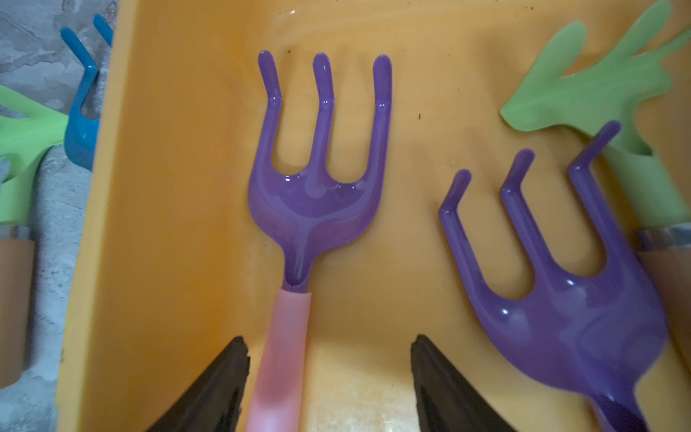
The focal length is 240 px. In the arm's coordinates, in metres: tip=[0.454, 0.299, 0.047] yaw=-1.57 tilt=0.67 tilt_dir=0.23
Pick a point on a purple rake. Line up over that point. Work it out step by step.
Purple rake: pixel (318, 195)
Going straight down, the gripper lands at: (342, 336)
Error right in the image ~ -0.011 m
Error up in the image ~ 0.062 m
Image right, in the arm's axes = (cos(yaw), sin(yaw)) = (cos(-1.57), sin(-1.57)) = (0.001, -1.000)
Image up, in the arm's axes = (-sin(yaw), cos(yaw)) = (1.000, 0.001)
Move = error right * image right + error up * image up = -0.011 * (0.001, -1.000) + 0.062 * (1.000, 0.001) = (0.062, 0.011) m
Goal = tip + move = (0.454, 0.299) + (0.062, 0.011) = (0.516, 0.310) m
Distance to move = sqrt(0.062**2 + 0.011**2) = 0.063 m
Lined up already (within 0.02 m)? 0.063 >= 0.02, so no
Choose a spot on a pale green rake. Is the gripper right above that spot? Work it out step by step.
Pale green rake: pixel (598, 93)
Going straight down, the gripper lands at: (342, 336)
Error right in the image ~ 0.120 m
Error up in the image ~ 0.105 m
Image right, in the arm's axes = (cos(yaw), sin(yaw)) = (cos(-1.57), sin(-1.57)) = (0.001, -1.000)
Image up, in the arm's axes = (-sin(yaw), cos(yaw)) = (1.000, 0.001)
Move = error right * image right + error up * image up = 0.120 * (0.001, -1.000) + 0.105 * (1.000, 0.001) = (0.105, -0.120) m
Goal = tip + move = (0.454, 0.299) + (0.105, -0.120) = (0.559, 0.179) m
Distance to move = sqrt(0.105**2 + (-0.120)**2) = 0.159 m
Lined up (within 0.02 m)? 0.159 >= 0.02, so no
